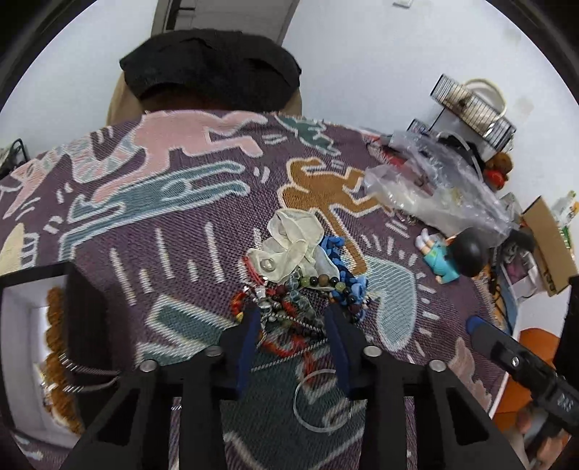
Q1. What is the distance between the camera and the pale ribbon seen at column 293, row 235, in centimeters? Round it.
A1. 19 centimeters

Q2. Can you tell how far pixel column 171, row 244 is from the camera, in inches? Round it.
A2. 7 inches

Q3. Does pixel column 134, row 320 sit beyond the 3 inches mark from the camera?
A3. yes

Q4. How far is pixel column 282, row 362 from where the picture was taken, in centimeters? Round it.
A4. 15 centimeters

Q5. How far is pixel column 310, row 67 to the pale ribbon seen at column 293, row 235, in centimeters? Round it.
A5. 131 centimeters

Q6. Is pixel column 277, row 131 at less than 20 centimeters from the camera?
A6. no

